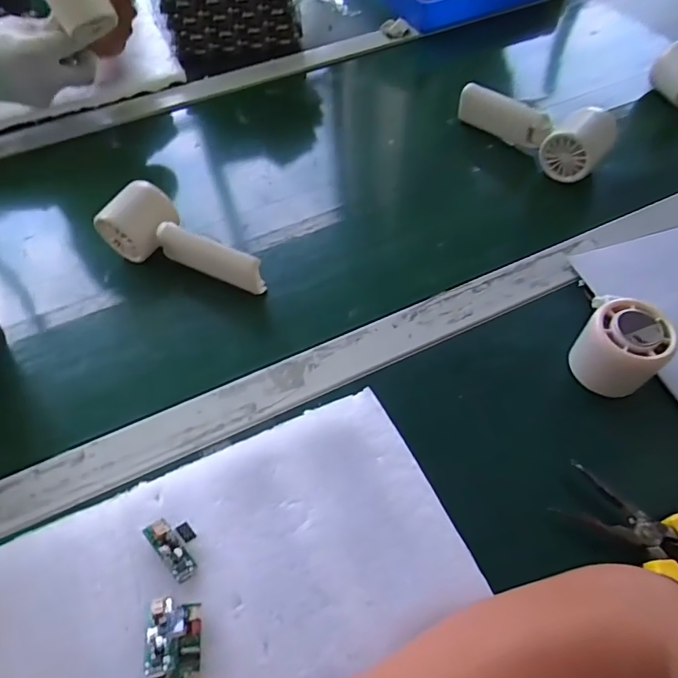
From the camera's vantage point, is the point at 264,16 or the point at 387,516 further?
the point at 264,16

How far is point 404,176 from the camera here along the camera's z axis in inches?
28.11

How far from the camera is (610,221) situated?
1.616ft

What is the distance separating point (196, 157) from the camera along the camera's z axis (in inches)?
34.49

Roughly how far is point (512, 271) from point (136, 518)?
1.178ft

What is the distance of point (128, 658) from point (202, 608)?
0.05 metres

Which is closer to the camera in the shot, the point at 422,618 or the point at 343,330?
the point at 422,618

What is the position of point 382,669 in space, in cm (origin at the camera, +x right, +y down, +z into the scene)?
(2.1, 15.7, 23.1)

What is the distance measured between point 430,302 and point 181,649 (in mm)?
307

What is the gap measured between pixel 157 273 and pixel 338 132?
18.11 inches

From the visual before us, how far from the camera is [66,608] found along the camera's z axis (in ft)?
0.91

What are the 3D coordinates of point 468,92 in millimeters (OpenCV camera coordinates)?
(145, -277, 545)

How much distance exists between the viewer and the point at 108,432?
36.6 centimetres

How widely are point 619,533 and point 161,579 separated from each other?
0.909 feet

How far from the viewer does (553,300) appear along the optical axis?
0.43 meters

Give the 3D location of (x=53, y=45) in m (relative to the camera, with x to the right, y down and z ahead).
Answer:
(-0.299, -0.307, 0.504)

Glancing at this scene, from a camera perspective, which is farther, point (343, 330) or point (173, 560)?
point (343, 330)

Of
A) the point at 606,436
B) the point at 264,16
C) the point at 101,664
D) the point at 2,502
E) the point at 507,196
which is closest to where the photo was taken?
the point at 101,664

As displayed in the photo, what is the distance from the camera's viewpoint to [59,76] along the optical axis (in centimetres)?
53.0

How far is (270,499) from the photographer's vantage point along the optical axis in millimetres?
308

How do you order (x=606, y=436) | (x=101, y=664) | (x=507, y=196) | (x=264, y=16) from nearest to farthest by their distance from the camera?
(x=101, y=664), (x=606, y=436), (x=507, y=196), (x=264, y=16)

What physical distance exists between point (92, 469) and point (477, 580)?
270 mm

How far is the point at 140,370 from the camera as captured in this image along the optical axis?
39.3cm
